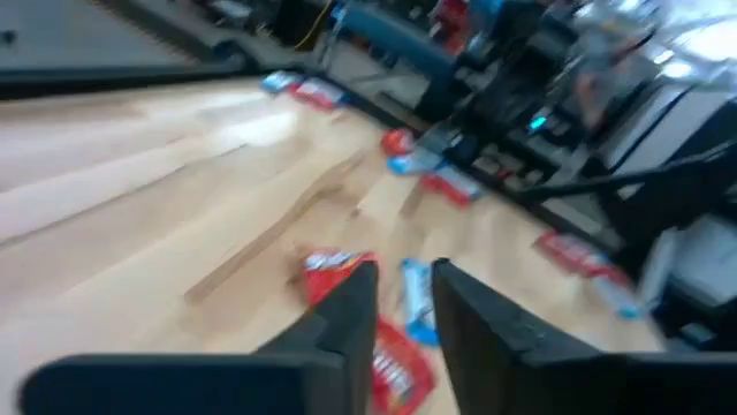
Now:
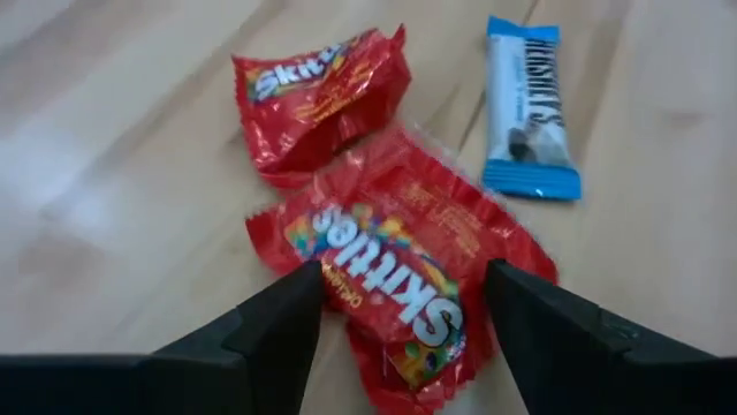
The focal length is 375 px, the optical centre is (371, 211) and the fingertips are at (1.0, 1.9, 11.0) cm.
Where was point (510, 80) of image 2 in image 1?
[414, 289]
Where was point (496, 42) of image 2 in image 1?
[406, 270]
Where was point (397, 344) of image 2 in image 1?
[388, 388]
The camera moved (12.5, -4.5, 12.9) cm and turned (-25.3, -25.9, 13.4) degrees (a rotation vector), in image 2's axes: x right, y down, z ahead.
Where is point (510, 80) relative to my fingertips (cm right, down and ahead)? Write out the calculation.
Same point in image 1: (414, 289)
Lens distortion: small
Corrected for the turn = (414, 289) rotated by (25.3, 25.9, -13.4) degrees = (613, 79)
Parallax in x = 613 - 510 = 103 px
Pixels from centre = 613 - 371 = 242 px
Depth = (focal length × move right - pixels from centre × move ahead) / parallax = (375 × 12.5 - 242 × 12.9) / 103 = (4687.5 - 3121.8) / 103 = 1565.7 / 103 = 15.2 cm
Right of the camera = (x - centre x) × depth / focal length = (510 - 371) × 15.2 / 375 = 5.6 cm
Down from the camera = (y - centre y) × depth / focal length = (80 - 211) × 15.2 / 375 = -5.3 cm
Offset = (right, down, depth) - fingertips = (5.6, -5.3, 15.2) - (1.0, 1.9, 11.0) = (4.6, -7.2, 4.2) cm
Would the fingertips close on that exact spot? no
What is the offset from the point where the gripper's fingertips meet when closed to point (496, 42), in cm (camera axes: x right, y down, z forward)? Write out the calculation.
Same point in image 1: (406, 270)
Lens distortion: small
Corrected for the turn = (406, 270) rotated by (25.3, 25.9, -13.4) degrees = (599, 59)
Parallax in x = 599 - 496 = 103 px
Pixels from centre = 599 - 371 = 228 px
Depth = (focal length × move right - pixels from centre × move ahead) / parallax = (375 × 12.5 - 228 × 12.9) / 103 = (4687.5 - 2941.2) / 103 = 1746.3 / 103 = 17.0 cm
Right of the camera = (x - centre x) × depth / focal length = (496 - 371) × 17.0 / 375 = 5.7 cm
Down from the camera = (y - centre y) × depth / focal length = (42 - 211) × 17.0 / 375 = -7.7 cm
Offset = (right, down, depth) - fingertips = (5.7, -7.7, 17.0) - (1.0, 1.9, 11.0) = (4.7, -9.6, 6.0) cm
Would the fingertips close on that exact spot? no
